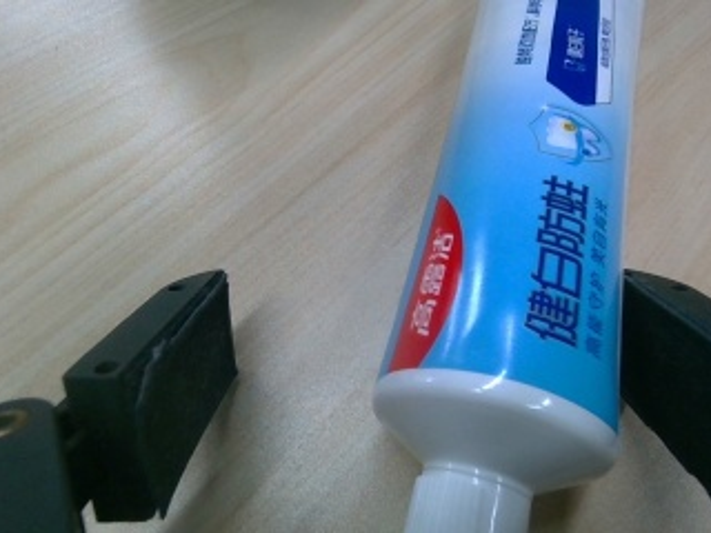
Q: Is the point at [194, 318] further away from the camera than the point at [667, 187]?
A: no
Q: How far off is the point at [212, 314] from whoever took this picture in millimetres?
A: approx. 83 mm
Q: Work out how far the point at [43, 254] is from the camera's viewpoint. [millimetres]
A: approx. 118 mm
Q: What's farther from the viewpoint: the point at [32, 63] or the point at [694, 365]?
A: the point at [32, 63]
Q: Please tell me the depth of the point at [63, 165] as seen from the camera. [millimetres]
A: approx. 131 mm
